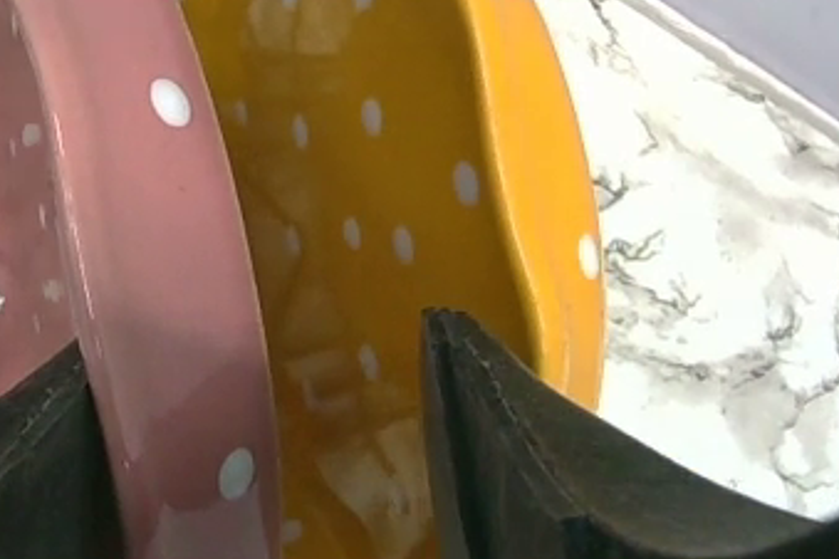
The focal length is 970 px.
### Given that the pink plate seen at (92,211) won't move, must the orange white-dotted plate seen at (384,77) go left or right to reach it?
Left.

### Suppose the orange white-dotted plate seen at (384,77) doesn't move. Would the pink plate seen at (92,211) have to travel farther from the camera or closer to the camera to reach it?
Farther.

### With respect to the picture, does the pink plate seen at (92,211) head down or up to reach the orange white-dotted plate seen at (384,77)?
Up.

